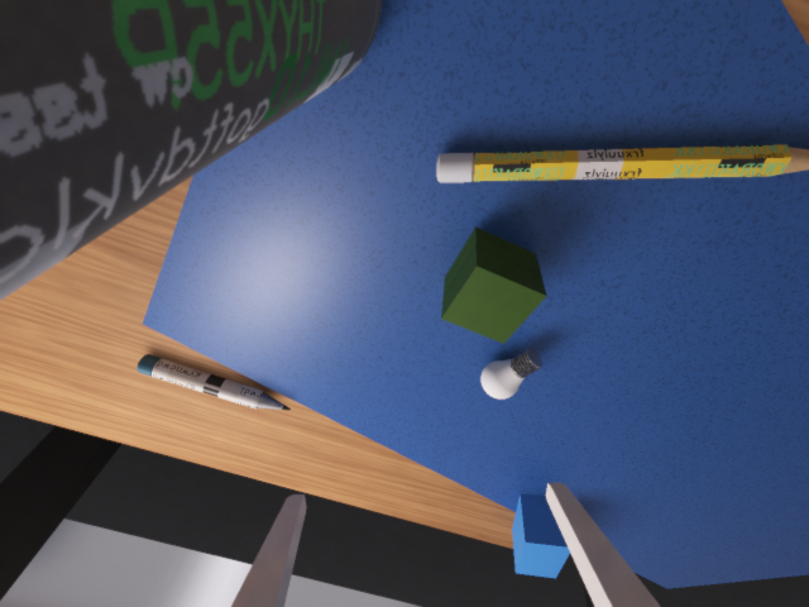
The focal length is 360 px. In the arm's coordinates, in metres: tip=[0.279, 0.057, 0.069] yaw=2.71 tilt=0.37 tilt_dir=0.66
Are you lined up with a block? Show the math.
Block: at (492, 286)
Spot straight below the gripper: (441, 322)
Offset right in the picture ≈ 0.018 m
Offset up in the picture ≈ 0.049 m
Picture right, in the arm's axes = (cos(yaw), sin(yaw)) = (cos(2.71), sin(2.71)) = (-0.908, 0.418)
Picture up, in the arm's axes = (-sin(yaw), cos(yaw)) = (-0.418, -0.908)
Move = offset right × picture right + offset up × picture up = 0.018 × (-0.908, 0.418) + 0.049 × (-0.418, -0.908) = (-0.037, -0.037) m
Goal = tip + move = (0.279, 0.057) + (-0.037, -0.037) = (0.242, 0.020) m
Length of the move = √((-0.037)² + (-0.037)²) = 0.052 m
Lined up (within 0.02 m)? 0.052 ≥ 0.02, so no
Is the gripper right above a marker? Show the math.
Marker: at (207, 383)
Spot straight below the gripper: (441, 322)
Offset right in the picture ≈ -0.156 m
Offset up in the picture ≈ -0.068 m
Picture right, in the arm's axes = (cos(yaw), sin(yaw)) = (cos(2.71), sin(2.71)) = (-0.908, 0.418)
Picture up, in the arm's axes = (-sin(yaw), cos(yaw)) = (-0.418, -0.908)
Move = offset right × picture right + offset up × picture up = -0.156 × (-0.908, 0.418) + (-0.068) × (-0.418, -0.908) = (0.170, -0.003) m
Goal = tip + move = (0.279, 0.057) + (0.170, -0.003) = (0.449, 0.054) m
Length of the move = √(0.170² + (-0.003)²) = 0.170 m
Lined up (within 0.02 m)? 0.170 ≥ 0.02, so no
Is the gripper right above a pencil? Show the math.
Pencil: at (623, 163)
Spot straight below the gripper: (441, 322)
Offset right in the picture ≈ 0.057 m
Offset up in the picture ≈ 0.090 m
Picture right, in the arm's axes = (cos(yaw), sin(yaw)) = (cos(2.71), sin(2.71)) = (-0.908, 0.418)
Picture up, in the arm's axes = (-sin(yaw), cos(yaw)) = (-0.418, -0.908)
Move = offset right × picture right + offset up × picture up = 0.057 × (-0.908, 0.418) + 0.090 × (-0.418, -0.908) = (-0.089, -0.058) m
Goal = tip + move = (0.279, 0.057) + (-0.089, -0.058) = (0.190, -0.001) m
Length of the move = √((-0.089)² + (-0.058)²) = 0.106 m
Lined up (within 0.02 m)? 0.106 ≥ 0.02, so no
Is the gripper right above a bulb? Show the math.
Bulb: at (510, 373)
Spot straight below the gripper: (441, 322)
Offset right in the picture ≈ 0.038 m
Offset up in the picture ≈ -0.019 m
Picture right, in the arm's axes = (cos(yaw), sin(yaw)) = (cos(2.71), sin(2.71)) = (-0.908, 0.418)
Picture up, in the arm's axes = (-sin(yaw), cos(yaw)) = (-0.418, -0.908)
Move = offset right × picture right + offset up × picture up = 0.038 × (-0.908, 0.418) + (-0.019) × (-0.418, -0.908) = (-0.027, 0.033) m
Goal = tip + move = (0.279, 0.057) + (-0.027, 0.033) = (0.252, 0.090) m
Length of the move = √((-0.027)² + 0.033²) = 0.043 m
Lined up (within 0.02 m)? 0.043 ≥ 0.02, so no
